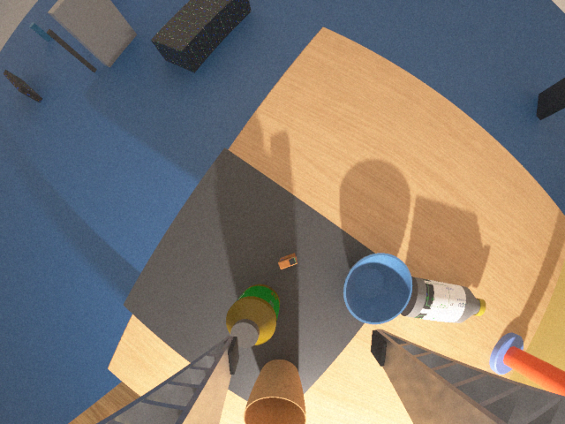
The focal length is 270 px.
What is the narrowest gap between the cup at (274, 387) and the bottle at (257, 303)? 6.3 centimeters
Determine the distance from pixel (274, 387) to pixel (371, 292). 20.3 centimeters
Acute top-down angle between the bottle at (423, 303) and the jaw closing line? 15°
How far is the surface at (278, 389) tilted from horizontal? 89°
